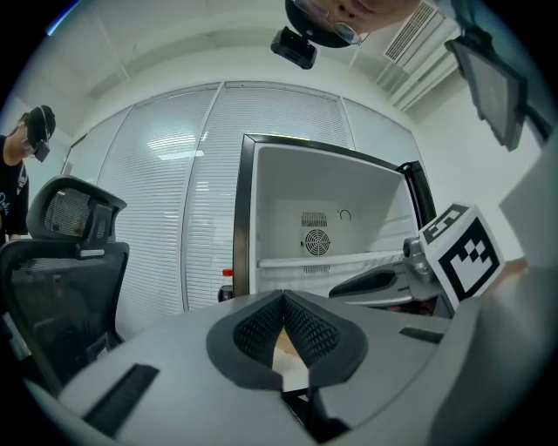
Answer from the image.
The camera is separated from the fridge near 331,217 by 43.5 cm.
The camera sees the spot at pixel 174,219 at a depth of 61.2 cm.
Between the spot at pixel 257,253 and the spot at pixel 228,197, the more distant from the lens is the spot at pixel 228,197.
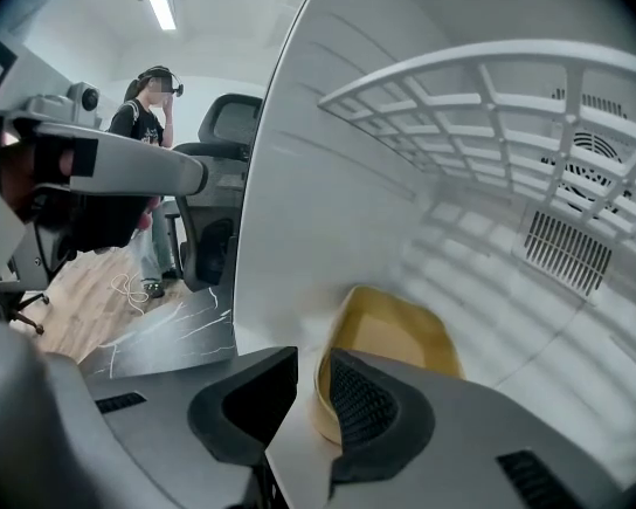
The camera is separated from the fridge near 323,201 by 15.0 cm.
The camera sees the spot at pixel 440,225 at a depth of 19.4 cm.
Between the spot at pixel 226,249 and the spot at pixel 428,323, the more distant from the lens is the spot at pixel 226,249.
